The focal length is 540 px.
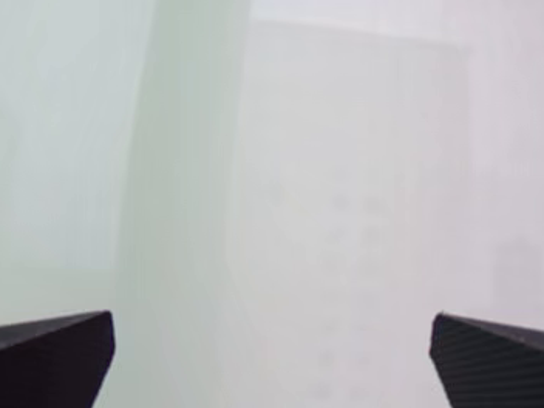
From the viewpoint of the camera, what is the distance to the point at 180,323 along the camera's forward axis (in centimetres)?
61.0

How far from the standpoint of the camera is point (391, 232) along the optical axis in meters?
0.641

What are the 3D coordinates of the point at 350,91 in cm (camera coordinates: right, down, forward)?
(10.0, -14.4, 67.3)

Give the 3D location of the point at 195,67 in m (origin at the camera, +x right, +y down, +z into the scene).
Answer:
(-0.099, -0.177, 0.672)

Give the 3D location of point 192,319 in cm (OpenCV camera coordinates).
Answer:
(-9.3, 13.5, 61.2)

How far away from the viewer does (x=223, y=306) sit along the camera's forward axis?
2.023 ft

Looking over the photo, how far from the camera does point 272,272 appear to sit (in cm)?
62.6

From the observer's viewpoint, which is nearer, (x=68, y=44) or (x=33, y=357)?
(x=33, y=357)

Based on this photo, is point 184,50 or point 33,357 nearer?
point 33,357

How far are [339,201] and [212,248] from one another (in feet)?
0.531

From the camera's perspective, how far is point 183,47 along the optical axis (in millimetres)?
677

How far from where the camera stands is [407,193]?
65.0cm

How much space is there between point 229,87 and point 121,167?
17.0 centimetres

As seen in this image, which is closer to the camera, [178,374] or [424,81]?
[178,374]

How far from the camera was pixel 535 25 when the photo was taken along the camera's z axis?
0.706 meters

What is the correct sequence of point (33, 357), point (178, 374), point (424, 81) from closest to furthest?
point (33, 357), point (178, 374), point (424, 81)

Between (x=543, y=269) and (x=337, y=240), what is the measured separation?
283mm

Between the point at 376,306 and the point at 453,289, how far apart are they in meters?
0.101

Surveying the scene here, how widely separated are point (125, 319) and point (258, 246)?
18.1 cm

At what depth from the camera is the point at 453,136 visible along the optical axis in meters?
0.667

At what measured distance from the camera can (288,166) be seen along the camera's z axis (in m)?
0.651

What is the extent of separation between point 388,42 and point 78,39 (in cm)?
42.4

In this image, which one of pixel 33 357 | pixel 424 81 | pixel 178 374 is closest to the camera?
pixel 33 357
